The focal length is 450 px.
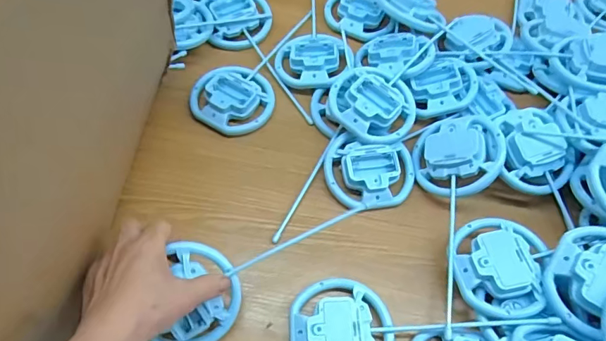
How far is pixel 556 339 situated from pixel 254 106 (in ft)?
1.33

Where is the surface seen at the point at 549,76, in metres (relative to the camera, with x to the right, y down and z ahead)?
(0.324, -0.124, 0.593)

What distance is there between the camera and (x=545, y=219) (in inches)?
21.37

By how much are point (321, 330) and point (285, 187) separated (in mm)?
177

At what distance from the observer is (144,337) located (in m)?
0.32

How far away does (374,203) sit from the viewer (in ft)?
1.68

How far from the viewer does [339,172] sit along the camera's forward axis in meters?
0.53

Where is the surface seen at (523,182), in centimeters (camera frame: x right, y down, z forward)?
(24.9, 1.4, 51.0)

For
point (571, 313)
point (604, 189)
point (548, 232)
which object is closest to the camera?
point (571, 313)

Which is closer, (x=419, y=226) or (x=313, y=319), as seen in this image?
(x=313, y=319)

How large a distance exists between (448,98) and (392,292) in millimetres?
252

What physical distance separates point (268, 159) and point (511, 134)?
0.29 m

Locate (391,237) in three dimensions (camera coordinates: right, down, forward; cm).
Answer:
(10.1, 7.7, 51.5)

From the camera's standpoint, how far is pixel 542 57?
0.60m

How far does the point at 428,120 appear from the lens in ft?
1.93

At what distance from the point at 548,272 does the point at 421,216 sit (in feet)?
0.47

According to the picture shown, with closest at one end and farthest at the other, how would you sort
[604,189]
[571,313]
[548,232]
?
[571,313], [604,189], [548,232]

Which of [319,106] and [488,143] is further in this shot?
[319,106]

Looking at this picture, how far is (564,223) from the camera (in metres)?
0.52

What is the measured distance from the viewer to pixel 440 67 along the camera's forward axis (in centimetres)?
58.6

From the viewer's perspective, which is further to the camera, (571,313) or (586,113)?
(586,113)

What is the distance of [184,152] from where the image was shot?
549mm

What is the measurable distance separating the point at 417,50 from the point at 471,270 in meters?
0.30
